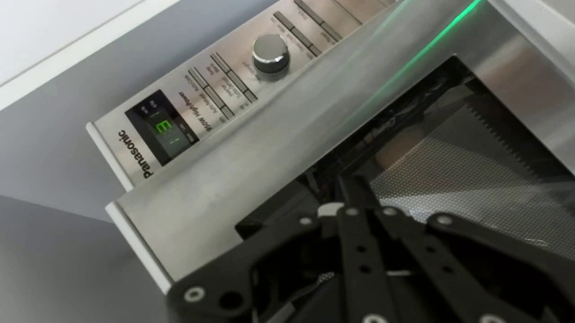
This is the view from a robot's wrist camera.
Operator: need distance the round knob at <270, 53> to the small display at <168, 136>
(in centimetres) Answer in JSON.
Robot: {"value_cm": 9.7}
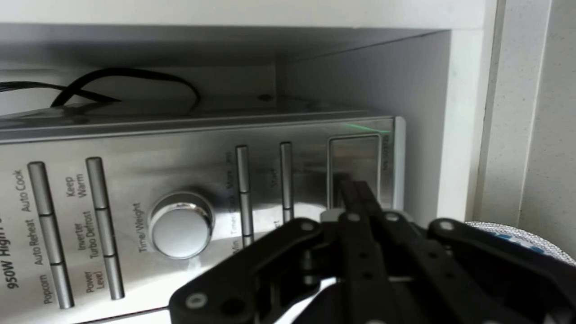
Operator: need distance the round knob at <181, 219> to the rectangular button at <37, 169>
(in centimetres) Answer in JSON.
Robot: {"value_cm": 6.0}
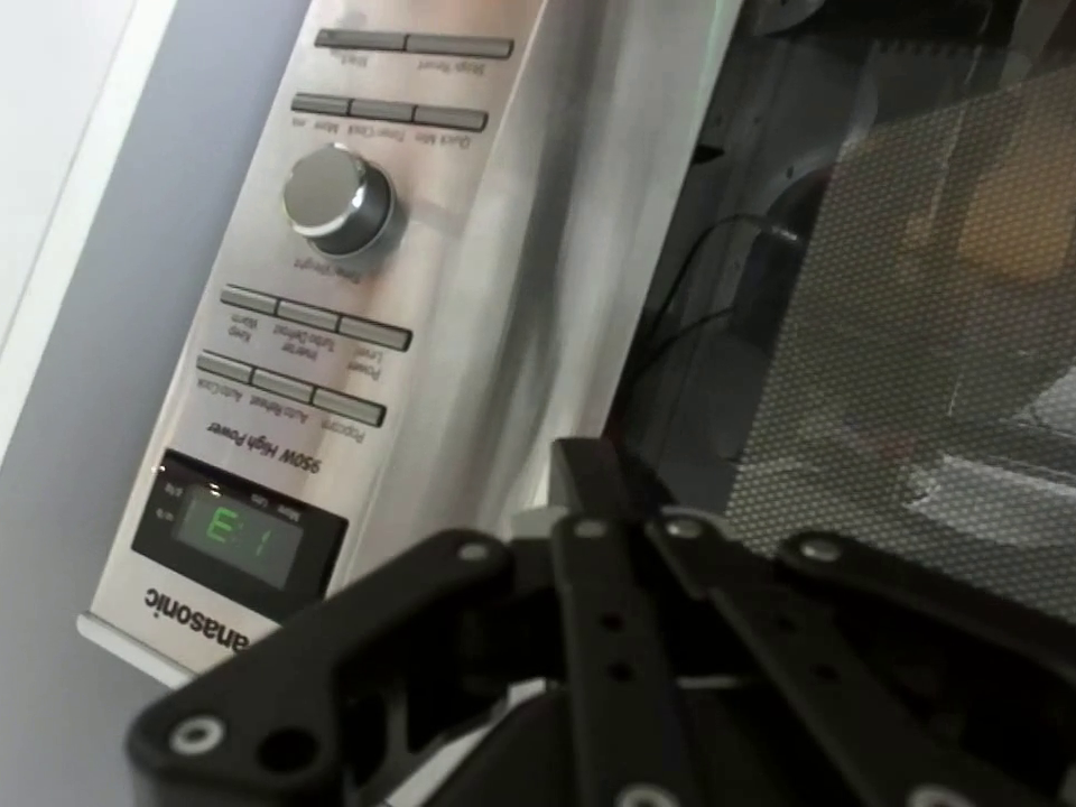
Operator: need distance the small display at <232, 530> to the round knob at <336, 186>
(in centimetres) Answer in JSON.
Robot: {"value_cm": 10.0}
